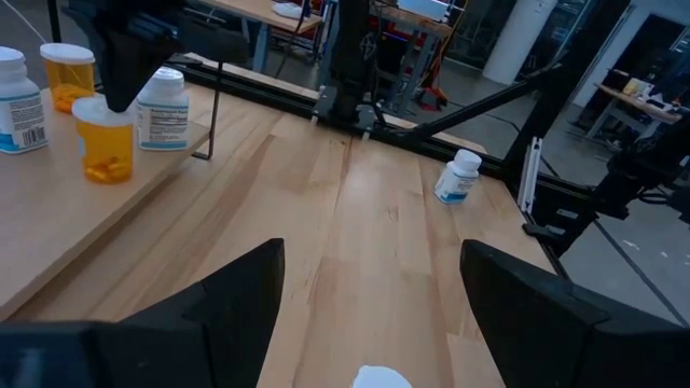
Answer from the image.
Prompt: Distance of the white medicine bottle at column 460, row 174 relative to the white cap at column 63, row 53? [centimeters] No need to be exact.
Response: 53cm

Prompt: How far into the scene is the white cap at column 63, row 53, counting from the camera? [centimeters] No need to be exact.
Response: 37cm

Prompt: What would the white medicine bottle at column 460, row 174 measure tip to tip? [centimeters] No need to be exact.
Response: 9cm

